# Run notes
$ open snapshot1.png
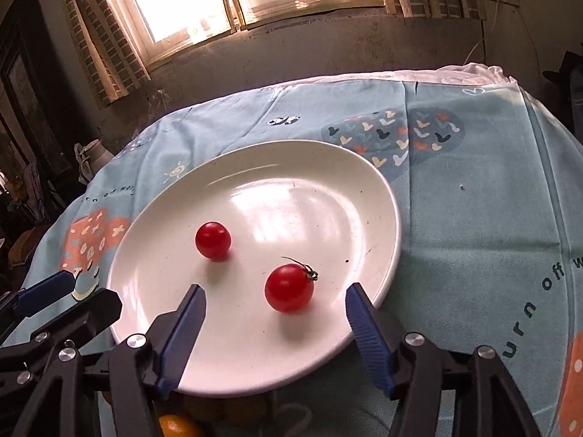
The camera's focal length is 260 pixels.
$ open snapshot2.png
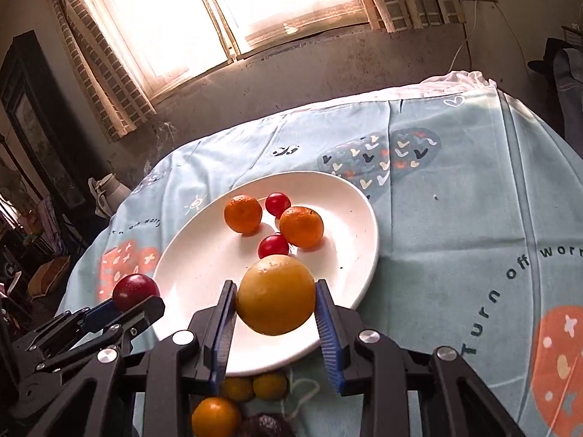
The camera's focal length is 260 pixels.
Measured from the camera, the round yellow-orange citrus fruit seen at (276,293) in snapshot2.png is 4.1 inches away.
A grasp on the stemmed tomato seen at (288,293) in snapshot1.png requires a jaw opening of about 1.2 inches.
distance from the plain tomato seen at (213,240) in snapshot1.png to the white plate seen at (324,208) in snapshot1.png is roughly 3.9 inches
